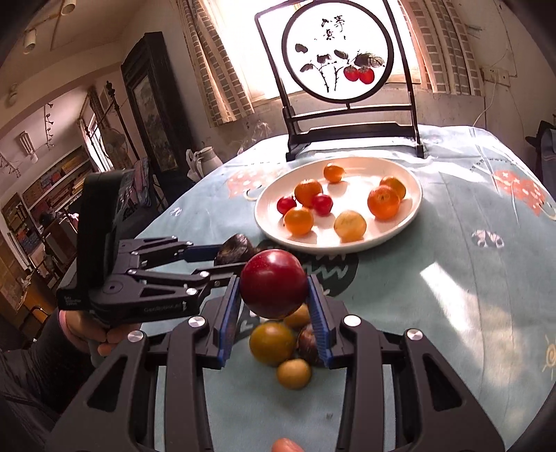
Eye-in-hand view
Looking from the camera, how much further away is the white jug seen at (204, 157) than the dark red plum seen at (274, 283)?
~99.6 centimetres
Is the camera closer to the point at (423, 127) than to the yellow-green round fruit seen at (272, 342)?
No
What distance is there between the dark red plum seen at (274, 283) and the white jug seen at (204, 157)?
~114.5 centimetres
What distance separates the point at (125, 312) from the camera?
~11.0 centimetres
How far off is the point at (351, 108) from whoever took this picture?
~46.4 centimetres
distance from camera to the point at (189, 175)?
~126.5 centimetres
